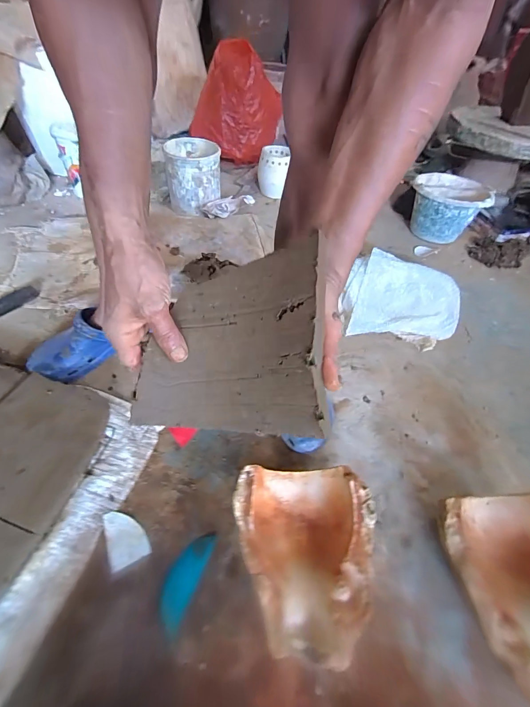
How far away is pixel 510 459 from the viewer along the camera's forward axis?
2.025ft

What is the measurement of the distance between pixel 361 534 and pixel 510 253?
104.1 centimetres

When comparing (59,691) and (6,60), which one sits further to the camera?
(6,60)

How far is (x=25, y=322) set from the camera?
730 millimetres

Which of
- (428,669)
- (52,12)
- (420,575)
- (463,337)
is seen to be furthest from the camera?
(463,337)

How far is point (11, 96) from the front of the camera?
3.179 ft

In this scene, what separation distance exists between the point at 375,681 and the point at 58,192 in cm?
146.4

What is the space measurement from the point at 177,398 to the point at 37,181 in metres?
1.186

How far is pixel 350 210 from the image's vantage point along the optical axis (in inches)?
11.98

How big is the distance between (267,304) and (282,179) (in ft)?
3.239

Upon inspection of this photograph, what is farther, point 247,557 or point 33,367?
point 33,367

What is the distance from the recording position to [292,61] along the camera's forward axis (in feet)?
1.159

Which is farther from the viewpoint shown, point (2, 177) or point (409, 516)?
point (2, 177)

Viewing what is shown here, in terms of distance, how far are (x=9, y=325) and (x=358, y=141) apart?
798 mm

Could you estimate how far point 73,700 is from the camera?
375 mm

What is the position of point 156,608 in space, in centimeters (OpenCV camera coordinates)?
(-14.7, 34.8, 43.5)

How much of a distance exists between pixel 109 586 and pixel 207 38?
6.948 feet

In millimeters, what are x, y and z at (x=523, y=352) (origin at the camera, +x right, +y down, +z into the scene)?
(671, -3, 830)

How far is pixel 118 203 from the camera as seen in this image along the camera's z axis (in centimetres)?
28.9

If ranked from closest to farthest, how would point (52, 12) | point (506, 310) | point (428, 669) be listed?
point (52, 12), point (428, 669), point (506, 310)

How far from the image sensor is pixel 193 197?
40.27 inches

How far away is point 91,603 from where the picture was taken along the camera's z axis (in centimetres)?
43.3

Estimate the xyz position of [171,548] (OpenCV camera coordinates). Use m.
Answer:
(-0.140, 0.291, 0.477)
